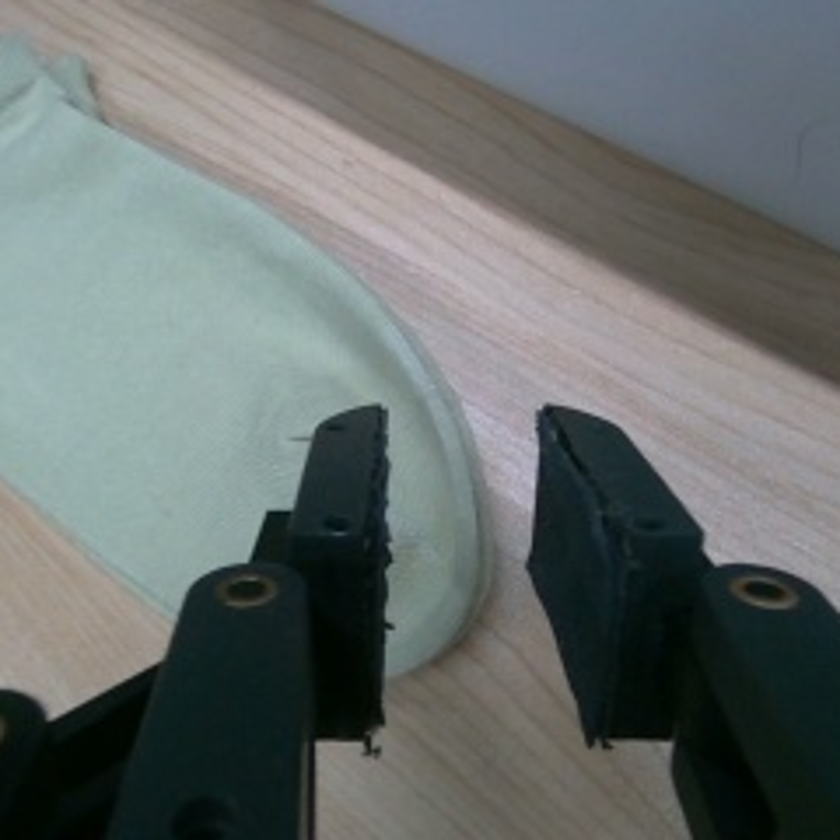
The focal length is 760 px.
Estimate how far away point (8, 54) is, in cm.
20.0
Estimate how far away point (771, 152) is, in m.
0.13
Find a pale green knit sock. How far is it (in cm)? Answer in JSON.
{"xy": [8, 271], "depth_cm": 17.6}
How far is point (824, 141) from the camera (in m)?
0.12
